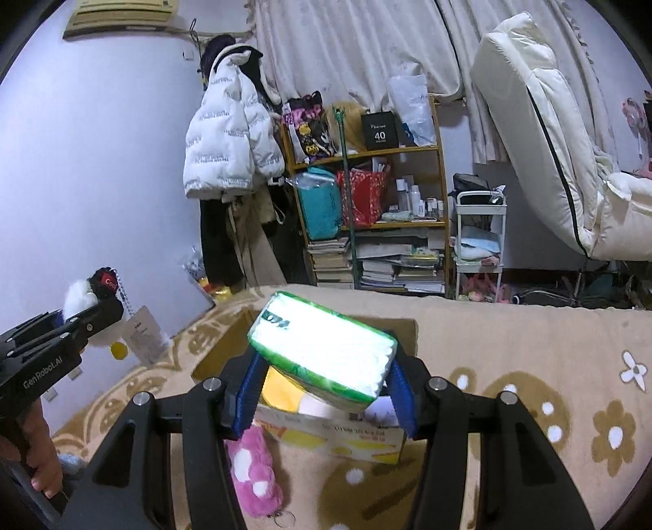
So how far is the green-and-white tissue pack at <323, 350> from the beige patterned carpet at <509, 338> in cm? 41.2 centimetres
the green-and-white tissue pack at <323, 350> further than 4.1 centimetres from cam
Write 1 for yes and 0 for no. 1
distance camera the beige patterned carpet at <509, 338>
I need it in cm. 33.6 centimetres
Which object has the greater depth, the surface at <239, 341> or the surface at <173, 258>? the surface at <173, 258>
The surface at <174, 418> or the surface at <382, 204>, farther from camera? the surface at <382, 204>
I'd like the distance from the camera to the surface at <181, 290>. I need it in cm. 120.3 centimetres
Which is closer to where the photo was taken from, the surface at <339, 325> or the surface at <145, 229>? the surface at <339, 325>
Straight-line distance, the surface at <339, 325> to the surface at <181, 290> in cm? 135.9 centimetres
